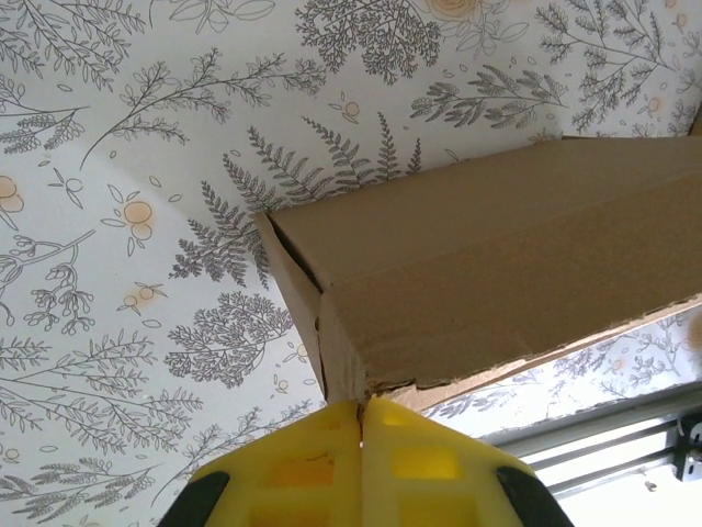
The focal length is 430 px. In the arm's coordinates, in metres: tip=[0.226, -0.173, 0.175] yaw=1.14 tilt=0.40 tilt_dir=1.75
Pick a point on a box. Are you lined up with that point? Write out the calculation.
Box: pixel (494, 253)
Where the gripper would land: (268, 264)
Error right in the image ≈ 0.045 m
Error up in the image ≈ 0.031 m
Image right, in the arm's axes = (cos(yaw), sin(yaw)) = (cos(1.14), sin(1.14)) = (0.418, 0.909)
Image up, in the arm's axes = (-sin(yaw), cos(yaw)) = (-0.909, 0.418)
Move = error right × image right + error up × image up = 0.045 × (0.418, 0.909) + 0.031 × (-0.909, 0.418) = (-0.009, 0.054) m
Goal = tip + move = (0.226, -0.173) + (-0.009, 0.054) = (0.217, -0.119) m
Distance to move = √((-0.009)² + 0.054²) = 0.055 m
Lined up (within 0.02 m)? 0.055 ≥ 0.02, so no
